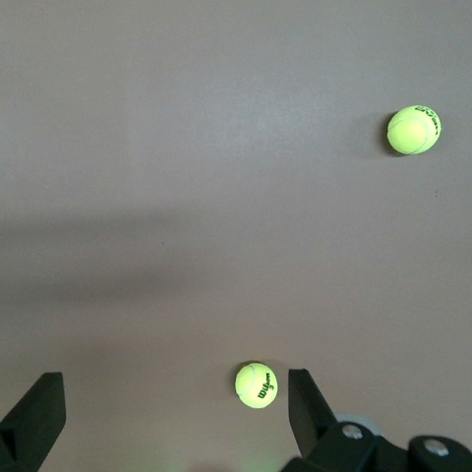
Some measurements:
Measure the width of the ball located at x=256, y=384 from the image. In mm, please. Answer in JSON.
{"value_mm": 69}
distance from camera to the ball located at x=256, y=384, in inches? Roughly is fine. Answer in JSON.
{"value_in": 23}
